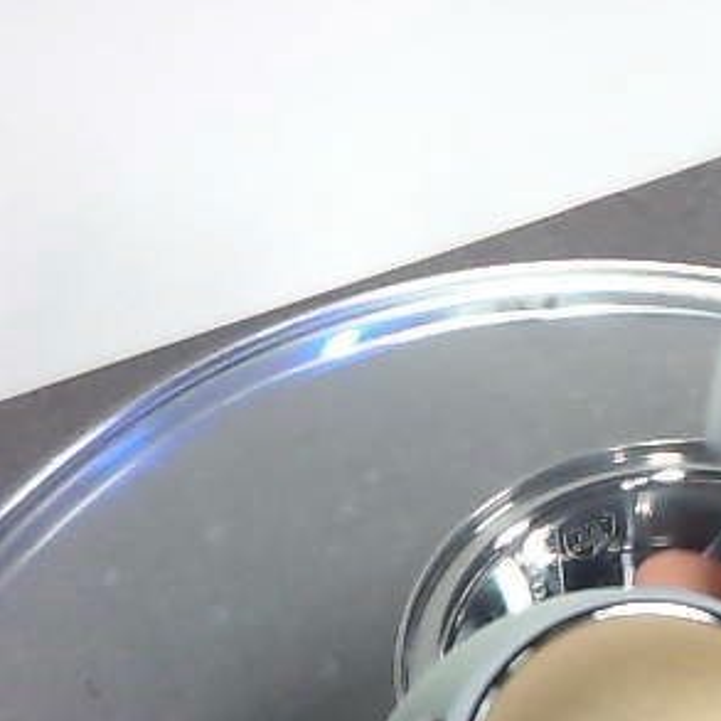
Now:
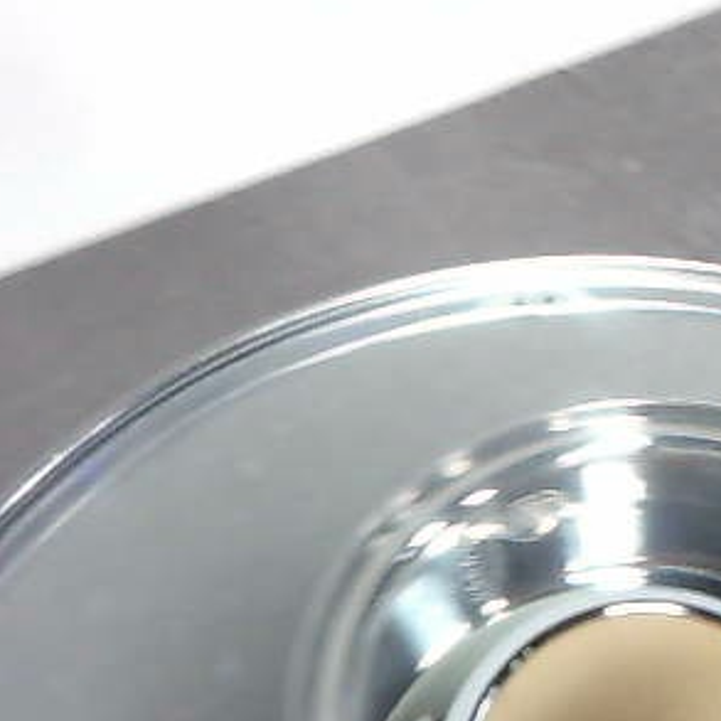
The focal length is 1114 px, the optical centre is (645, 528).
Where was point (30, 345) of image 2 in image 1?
hidden
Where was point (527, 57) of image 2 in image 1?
[589, 176]
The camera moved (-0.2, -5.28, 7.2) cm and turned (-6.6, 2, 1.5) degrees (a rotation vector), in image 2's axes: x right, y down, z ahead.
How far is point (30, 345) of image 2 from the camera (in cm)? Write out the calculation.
In image 1: hidden, so can't triangulate
Depth by eye ≈ 67.9 cm
